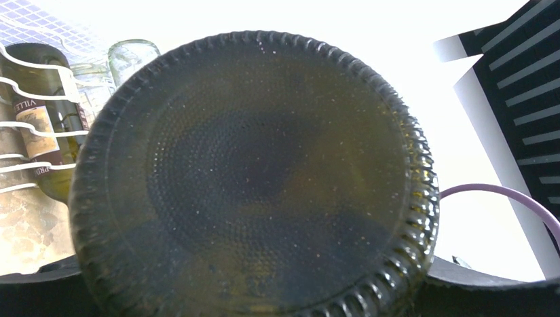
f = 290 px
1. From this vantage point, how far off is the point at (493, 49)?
207.1 centimetres
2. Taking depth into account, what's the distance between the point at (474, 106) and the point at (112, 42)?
241.6 centimetres
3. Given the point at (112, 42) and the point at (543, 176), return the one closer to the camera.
The point at (112, 42)
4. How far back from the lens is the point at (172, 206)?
6.7 centimetres
